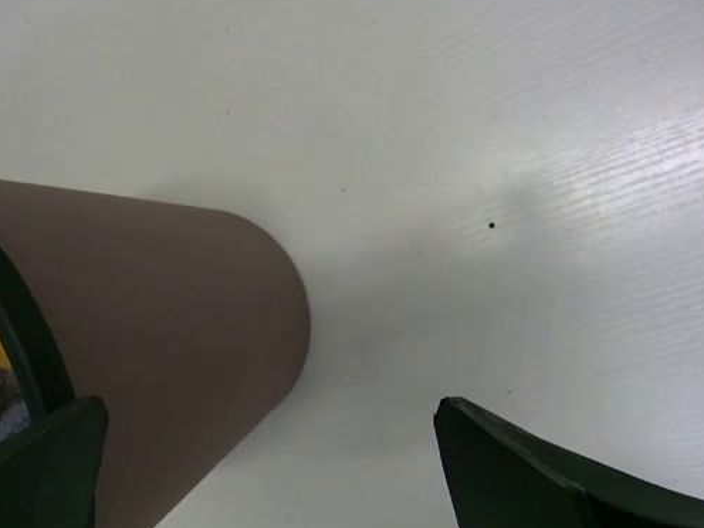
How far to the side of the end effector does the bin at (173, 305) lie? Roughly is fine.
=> Left by 0.04 m
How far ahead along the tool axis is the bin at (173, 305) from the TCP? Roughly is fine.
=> 0.07 m
